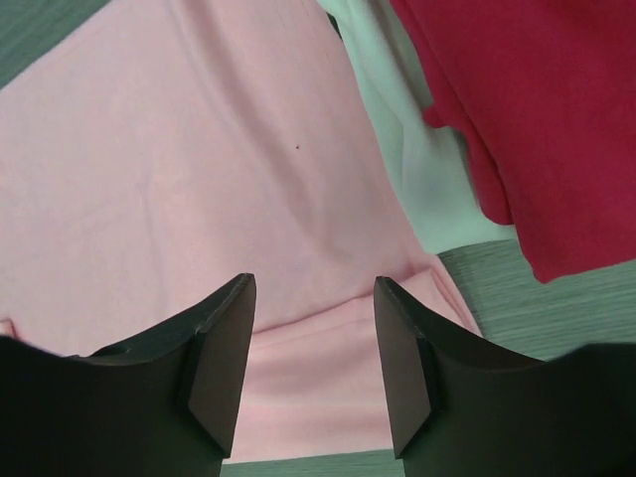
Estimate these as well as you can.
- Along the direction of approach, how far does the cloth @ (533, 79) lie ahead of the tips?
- Roughly 2.3 centimetres.
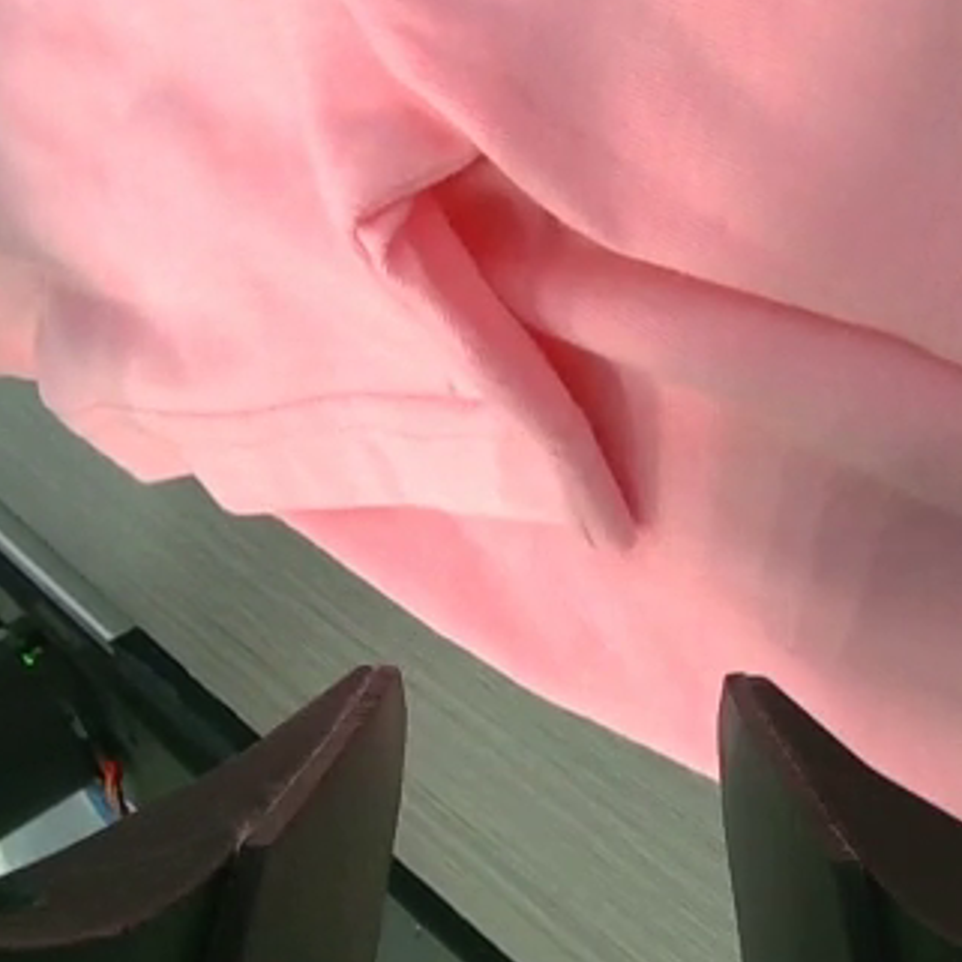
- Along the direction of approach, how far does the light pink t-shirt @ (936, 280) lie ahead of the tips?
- Roughly 2.0 centimetres.
